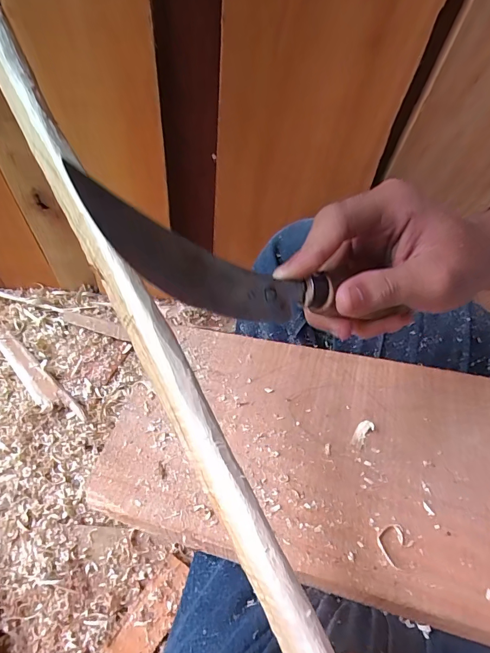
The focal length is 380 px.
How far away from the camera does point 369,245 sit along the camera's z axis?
222 millimetres

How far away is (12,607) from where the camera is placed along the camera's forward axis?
359 mm

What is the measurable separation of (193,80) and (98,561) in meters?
0.52

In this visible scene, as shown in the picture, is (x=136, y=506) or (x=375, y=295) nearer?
(x=375, y=295)

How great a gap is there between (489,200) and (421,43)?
0.653 ft

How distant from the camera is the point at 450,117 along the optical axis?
399mm

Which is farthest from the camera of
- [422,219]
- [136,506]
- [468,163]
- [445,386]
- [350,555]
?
[468,163]

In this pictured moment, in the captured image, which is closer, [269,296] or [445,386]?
[269,296]

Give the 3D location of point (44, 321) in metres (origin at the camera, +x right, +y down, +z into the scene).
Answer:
(-0.296, -0.002, 0.553)

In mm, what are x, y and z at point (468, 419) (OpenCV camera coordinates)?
(178, 79, 313)

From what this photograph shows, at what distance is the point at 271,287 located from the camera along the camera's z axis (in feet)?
0.59

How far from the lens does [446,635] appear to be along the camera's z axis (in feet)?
0.74

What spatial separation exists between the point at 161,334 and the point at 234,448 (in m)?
0.16

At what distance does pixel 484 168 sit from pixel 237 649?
489 millimetres

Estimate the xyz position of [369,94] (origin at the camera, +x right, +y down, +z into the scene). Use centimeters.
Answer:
(10.5, -19.5, 37.7)

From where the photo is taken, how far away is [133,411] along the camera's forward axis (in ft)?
1.05

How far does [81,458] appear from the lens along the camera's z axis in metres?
0.46

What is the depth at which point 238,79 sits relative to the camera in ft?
1.24

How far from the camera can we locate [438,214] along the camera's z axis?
0.21 metres

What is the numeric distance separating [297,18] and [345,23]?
1.46 inches

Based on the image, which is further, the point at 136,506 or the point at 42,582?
the point at 42,582

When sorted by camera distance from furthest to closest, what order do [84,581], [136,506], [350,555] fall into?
[84,581] → [136,506] → [350,555]

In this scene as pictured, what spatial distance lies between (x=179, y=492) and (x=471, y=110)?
42.1 centimetres
